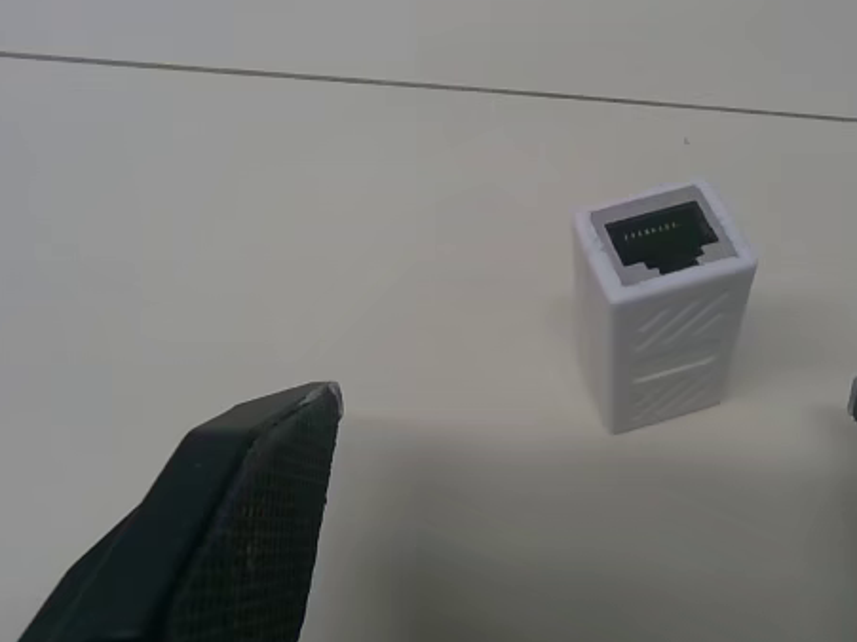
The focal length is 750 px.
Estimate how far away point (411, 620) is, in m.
0.09
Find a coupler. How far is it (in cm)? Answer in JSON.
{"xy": [669, 312], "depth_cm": 9.2}
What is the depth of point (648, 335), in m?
0.09
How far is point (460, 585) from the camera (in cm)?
9.5
